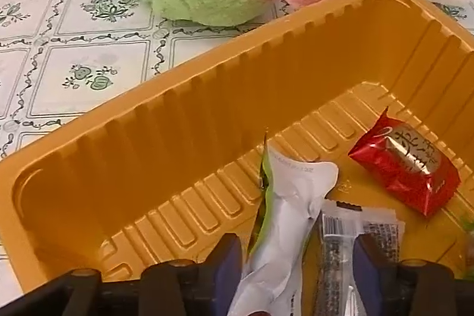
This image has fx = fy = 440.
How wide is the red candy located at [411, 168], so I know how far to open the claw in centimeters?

3.6 centimeters

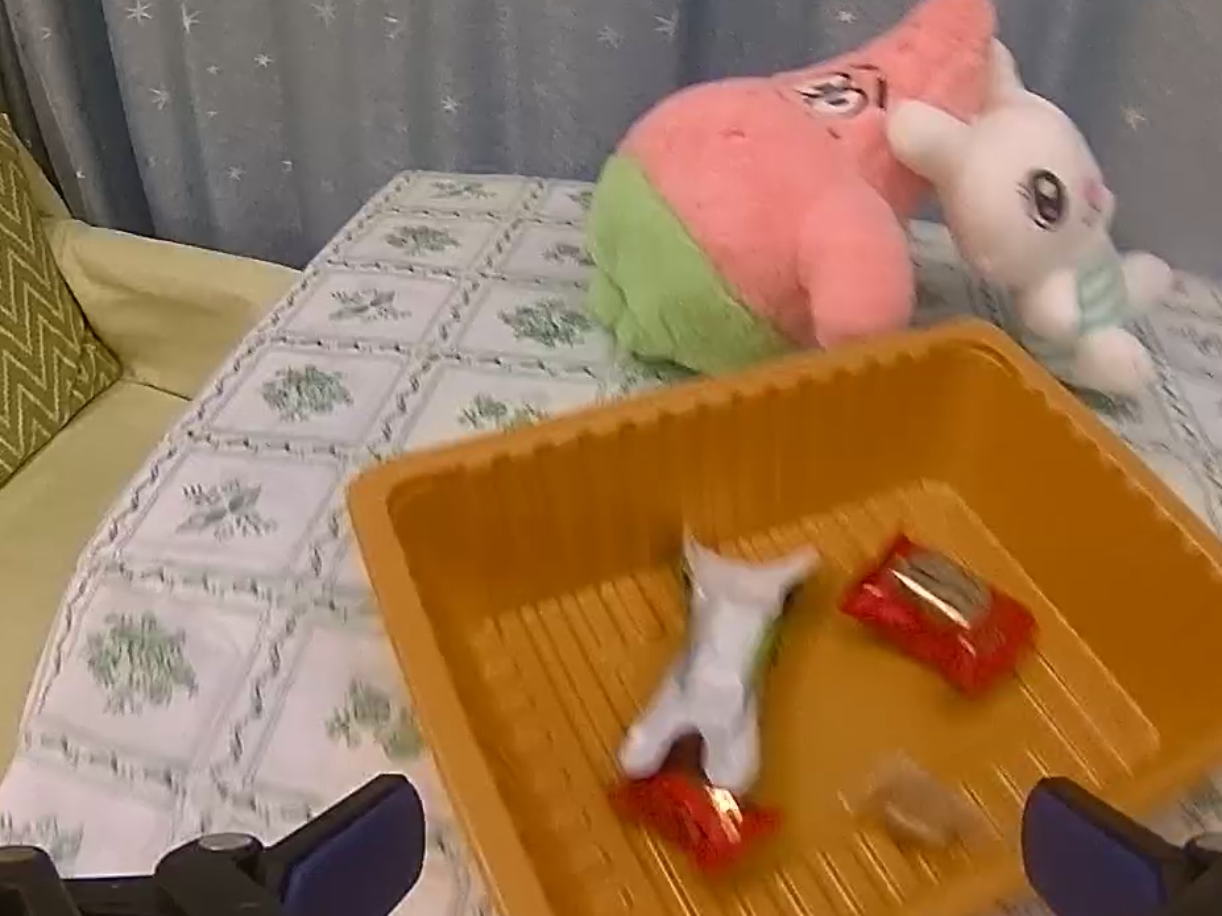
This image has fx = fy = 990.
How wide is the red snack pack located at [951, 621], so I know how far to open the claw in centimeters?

3.6 centimeters

